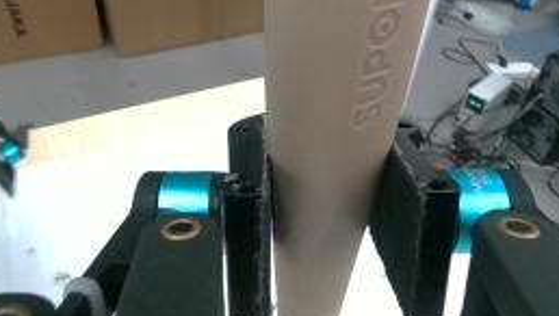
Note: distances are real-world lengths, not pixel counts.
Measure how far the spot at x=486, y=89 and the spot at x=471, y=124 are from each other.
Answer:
0.4 feet
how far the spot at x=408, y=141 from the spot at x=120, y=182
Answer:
1.7 feet
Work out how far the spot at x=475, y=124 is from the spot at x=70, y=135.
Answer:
4.7 feet
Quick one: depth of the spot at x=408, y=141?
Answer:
0.3 feet
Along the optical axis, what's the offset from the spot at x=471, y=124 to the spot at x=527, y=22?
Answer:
2.3 feet
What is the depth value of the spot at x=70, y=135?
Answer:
2.1 feet
